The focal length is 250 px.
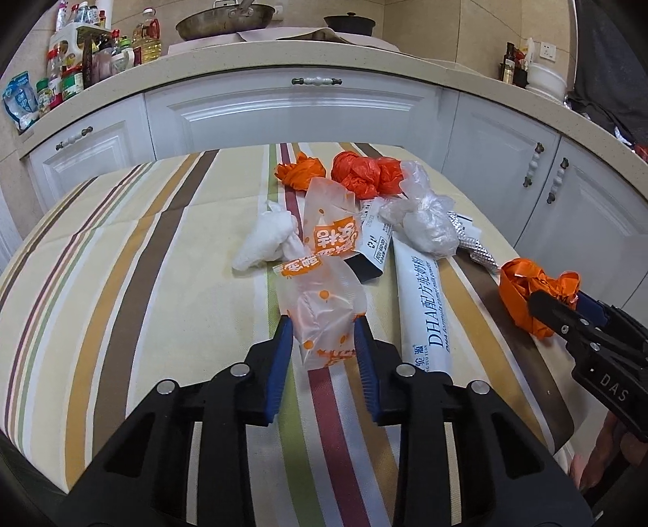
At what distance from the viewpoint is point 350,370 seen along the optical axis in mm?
131

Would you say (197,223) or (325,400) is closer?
(325,400)

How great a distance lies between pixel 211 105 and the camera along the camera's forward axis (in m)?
0.426

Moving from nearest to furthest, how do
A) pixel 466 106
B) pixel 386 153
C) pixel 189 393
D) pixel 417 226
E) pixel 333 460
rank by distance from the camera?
pixel 189 393 → pixel 333 460 → pixel 417 226 → pixel 386 153 → pixel 466 106

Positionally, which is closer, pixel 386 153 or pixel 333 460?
pixel 333 460

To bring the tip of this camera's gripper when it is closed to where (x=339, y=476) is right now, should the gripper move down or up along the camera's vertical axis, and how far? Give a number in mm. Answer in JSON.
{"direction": "down", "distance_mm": 68}

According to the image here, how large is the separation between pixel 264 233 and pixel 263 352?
99 mm

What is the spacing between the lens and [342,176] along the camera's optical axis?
10.34 inches

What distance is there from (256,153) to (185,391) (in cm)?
39.4

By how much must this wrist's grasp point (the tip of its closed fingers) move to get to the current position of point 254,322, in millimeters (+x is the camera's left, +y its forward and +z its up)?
(45, 22, -3)

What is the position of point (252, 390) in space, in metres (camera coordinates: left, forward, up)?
(0.023, 0.071, -0.042)

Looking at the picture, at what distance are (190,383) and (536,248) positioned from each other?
70.2 cm

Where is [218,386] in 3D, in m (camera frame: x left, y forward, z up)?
(0.034, 0.068, -0.040)

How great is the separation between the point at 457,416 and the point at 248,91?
601 millimetres

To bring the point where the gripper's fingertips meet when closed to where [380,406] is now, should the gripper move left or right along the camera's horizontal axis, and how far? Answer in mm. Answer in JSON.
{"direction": "right", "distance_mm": 17}

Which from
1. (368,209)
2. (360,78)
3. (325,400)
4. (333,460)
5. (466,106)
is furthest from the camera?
(466,106)

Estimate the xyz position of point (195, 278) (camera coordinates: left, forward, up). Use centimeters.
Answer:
(10.0, 17.6, -1.3)

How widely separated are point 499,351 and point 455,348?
38 millimetres

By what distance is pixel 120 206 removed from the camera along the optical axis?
25.9 centimetres

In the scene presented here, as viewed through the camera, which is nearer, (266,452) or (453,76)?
(266,452)

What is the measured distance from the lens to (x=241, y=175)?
314 mm

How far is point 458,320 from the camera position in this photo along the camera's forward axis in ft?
0.515

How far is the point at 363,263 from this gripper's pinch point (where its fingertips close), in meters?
0.058

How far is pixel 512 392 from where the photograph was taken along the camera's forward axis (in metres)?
0.112

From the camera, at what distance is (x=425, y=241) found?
18.2cm

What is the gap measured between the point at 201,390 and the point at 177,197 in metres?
0.275

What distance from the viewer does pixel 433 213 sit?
187mm
